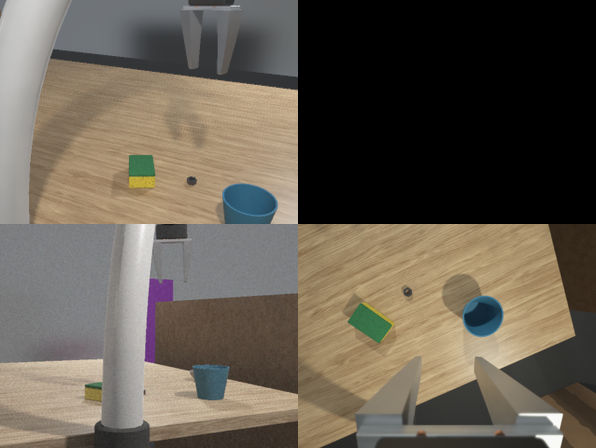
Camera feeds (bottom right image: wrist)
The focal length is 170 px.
[request] In this picture, how far from the camera is the nut near column 405, row 293?
[reply] 15.9 in
[request] How far back from the lens is the sponge near column 370, row 322?
[reply] 15.3 in
[request] Is the spot at column 360, row 235 at a shallower depth than the spot at column 509, row 288?
[reply] Yes
[request] How far into the scene is the cup near column 483, row 315, counting from the camera?
[reply] 17.4 in
[request] In this picture, how far from the camera is the spot at column 401, row 266?
[reply] 15.7 in
[request] Is the spot at column 549, row 248 further back in the scene than the spot at column 302, row 230?
[reply] Yes
[request] The sponge near column 370, row 322 to the cup near column 483, row 315, how far?
[reply] 10.7 in
